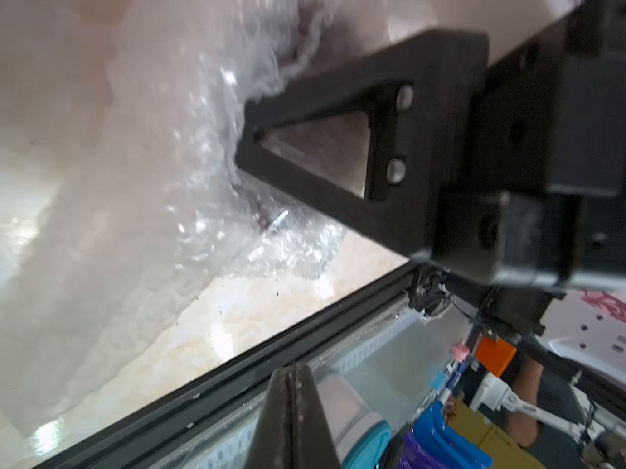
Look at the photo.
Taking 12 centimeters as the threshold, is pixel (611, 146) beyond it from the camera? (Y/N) N
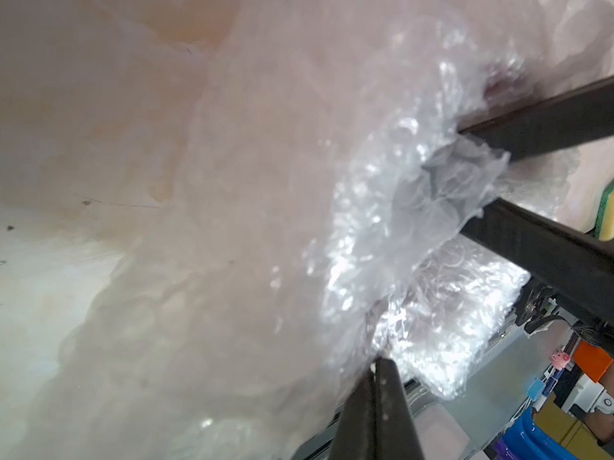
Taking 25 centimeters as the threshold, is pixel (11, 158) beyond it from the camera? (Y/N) N
